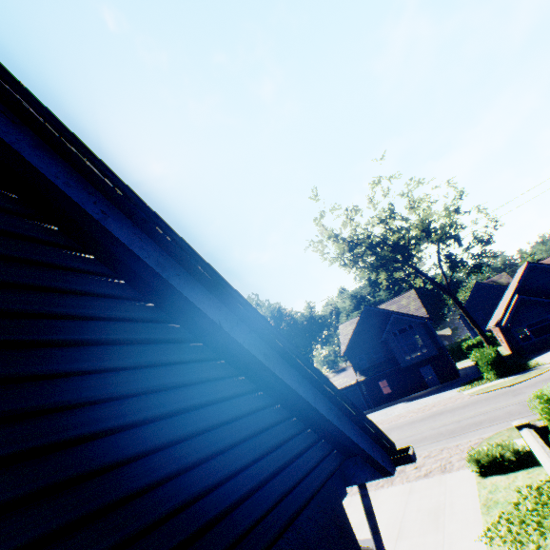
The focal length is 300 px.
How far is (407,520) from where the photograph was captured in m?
8.87

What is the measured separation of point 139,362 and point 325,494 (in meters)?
2.11

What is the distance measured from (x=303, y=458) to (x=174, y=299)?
1.91 metres

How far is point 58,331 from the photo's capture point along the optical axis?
1.53 meters

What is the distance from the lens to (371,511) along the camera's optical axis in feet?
10.8

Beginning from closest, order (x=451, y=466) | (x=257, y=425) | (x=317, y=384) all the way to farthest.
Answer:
(x=257, y=425) → (x=317, y=384) → (x=451, y=466)

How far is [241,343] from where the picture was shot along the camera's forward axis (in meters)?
2.09

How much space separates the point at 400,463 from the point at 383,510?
919 centimetres

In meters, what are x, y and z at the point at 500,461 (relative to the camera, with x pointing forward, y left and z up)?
(9.67, -7.10, -5.92)

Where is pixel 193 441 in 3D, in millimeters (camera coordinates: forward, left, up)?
(1844, 512, -1041)

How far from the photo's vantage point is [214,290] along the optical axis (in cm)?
209

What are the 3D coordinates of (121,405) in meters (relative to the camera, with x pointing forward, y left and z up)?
(1.59, 0.84, -0.71)

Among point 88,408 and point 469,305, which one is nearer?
point 88,408

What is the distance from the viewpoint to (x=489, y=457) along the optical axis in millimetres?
9878

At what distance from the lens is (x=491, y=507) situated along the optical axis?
26.1ft

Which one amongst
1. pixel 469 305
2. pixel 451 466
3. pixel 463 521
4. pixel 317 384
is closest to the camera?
pixel 317 384

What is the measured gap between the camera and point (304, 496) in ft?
7.95

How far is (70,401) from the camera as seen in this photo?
140cm

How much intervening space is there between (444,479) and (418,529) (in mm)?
3118

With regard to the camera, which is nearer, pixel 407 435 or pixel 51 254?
pixel 51 254

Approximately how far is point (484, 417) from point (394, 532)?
10.3m

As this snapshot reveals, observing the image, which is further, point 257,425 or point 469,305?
point 469,305

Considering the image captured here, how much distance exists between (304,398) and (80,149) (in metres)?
2.26
